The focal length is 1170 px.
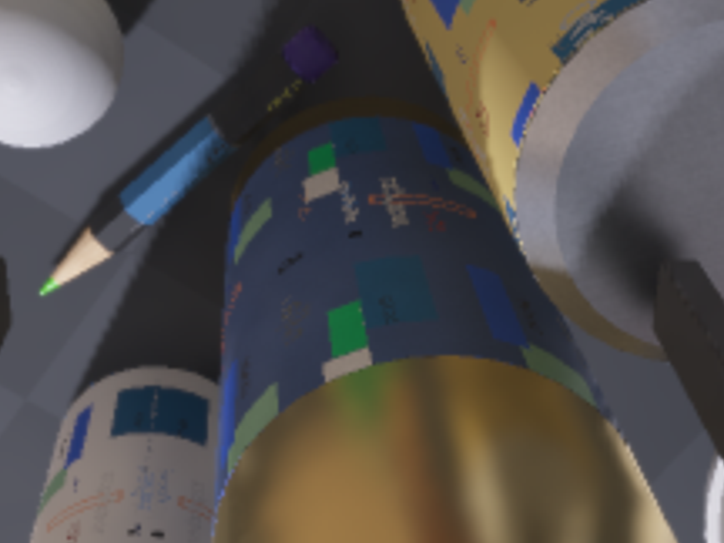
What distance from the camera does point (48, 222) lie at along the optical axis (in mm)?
285

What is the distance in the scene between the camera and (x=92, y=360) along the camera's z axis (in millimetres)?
303

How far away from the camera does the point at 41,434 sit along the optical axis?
1.023ft

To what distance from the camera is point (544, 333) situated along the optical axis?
0.190m

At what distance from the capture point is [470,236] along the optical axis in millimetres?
213

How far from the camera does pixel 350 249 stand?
0.205 meters
